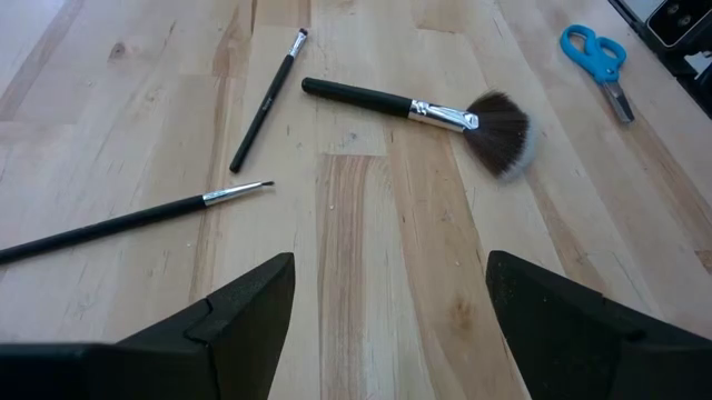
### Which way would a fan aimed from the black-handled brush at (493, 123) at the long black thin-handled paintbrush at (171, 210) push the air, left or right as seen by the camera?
left

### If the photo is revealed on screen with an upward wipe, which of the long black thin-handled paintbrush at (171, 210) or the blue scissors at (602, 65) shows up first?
the long black thin-handled paintbrush

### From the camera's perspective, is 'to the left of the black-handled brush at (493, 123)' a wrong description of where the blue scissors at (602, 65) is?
yes

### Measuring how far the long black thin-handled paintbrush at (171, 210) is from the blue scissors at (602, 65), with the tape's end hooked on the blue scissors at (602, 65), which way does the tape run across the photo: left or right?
left

